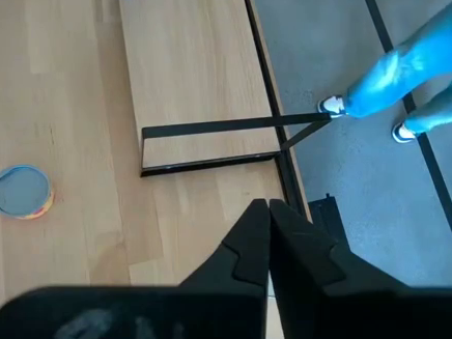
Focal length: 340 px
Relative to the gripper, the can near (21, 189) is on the left.
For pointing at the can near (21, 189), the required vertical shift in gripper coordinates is down.
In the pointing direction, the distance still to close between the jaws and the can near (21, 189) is 26.5cm.
